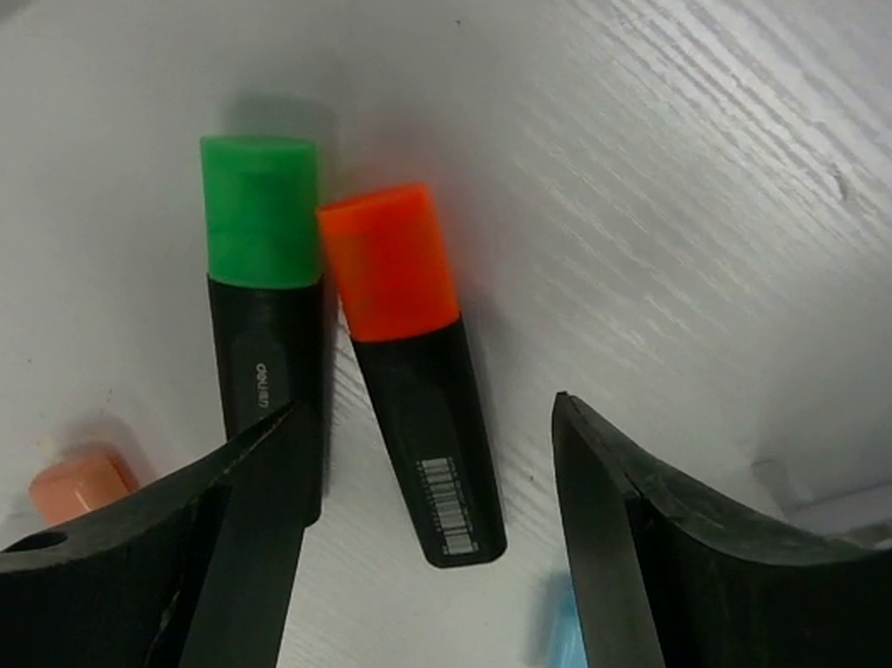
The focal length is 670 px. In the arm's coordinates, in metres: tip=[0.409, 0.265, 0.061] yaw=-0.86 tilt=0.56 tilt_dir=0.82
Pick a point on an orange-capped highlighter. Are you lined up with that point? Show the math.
Orange-capped highlighter: at (383, 234)
Spot straight below the gripper: (440, 377)
Gap right in the image: about -0.013 m
Gap up in the image: about 0.036 m
Image right, in the arm's axes = (cos(yaw), sin(yaw)) = (cos(-0.86), sin(-0.86)) = (0.652, -0.758)
Image up, in the arm's axes = (-sin(yaw), cos(yaw)) = (0.758, 0.652)
Move = gap right * image right + gap up * image up = -0.013 * (0.652, -0.758) + 0.036 * (0.758, 0.652) = (0.019, 0.033) m
Target = tip + move = (0.409, 0.265) + (0.019, 0.033) = (0.428, 0.298) m
Distance to move = sqrt(0.019^2 + 0.033^2) = 0.038 m
Lined up (within 0.02 m)? 0.038 >= 0.02, so no
